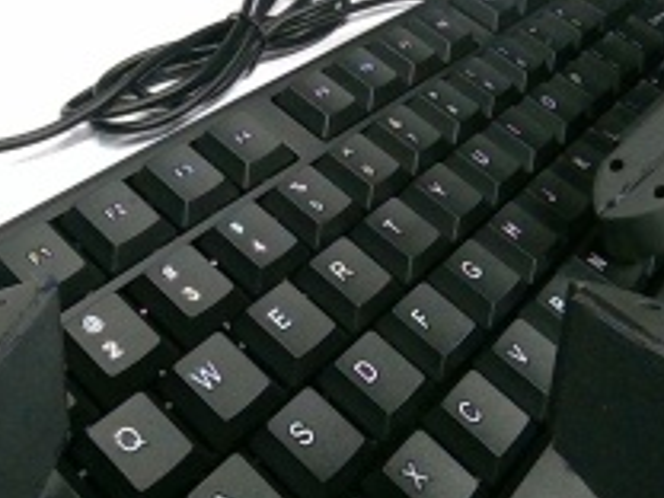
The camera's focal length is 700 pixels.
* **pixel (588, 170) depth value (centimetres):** 19.2
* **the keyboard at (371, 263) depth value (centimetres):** 15.0
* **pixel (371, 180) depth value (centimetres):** 16.6
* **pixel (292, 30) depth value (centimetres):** 22.2
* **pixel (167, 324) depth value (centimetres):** 13.1
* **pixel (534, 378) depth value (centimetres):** 14.3
